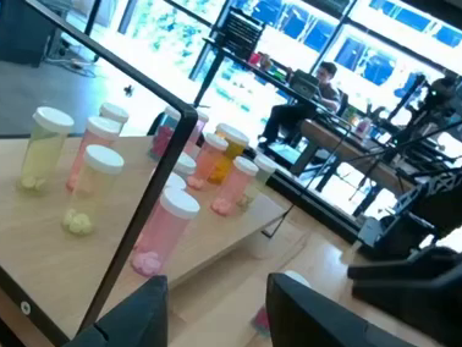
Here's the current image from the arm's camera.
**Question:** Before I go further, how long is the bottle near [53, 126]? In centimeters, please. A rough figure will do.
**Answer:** 7 cm

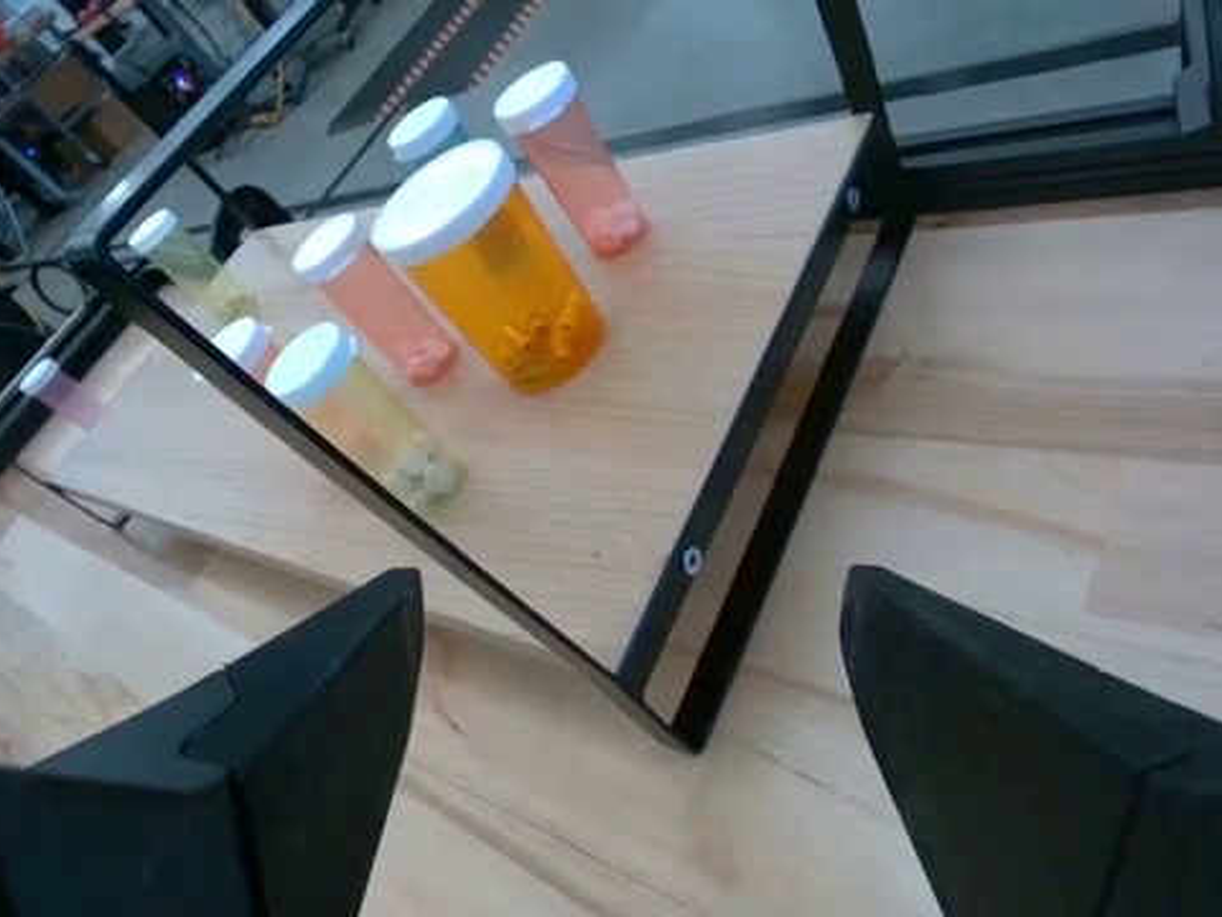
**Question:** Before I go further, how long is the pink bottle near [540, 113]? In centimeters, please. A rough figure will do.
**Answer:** 6 cm

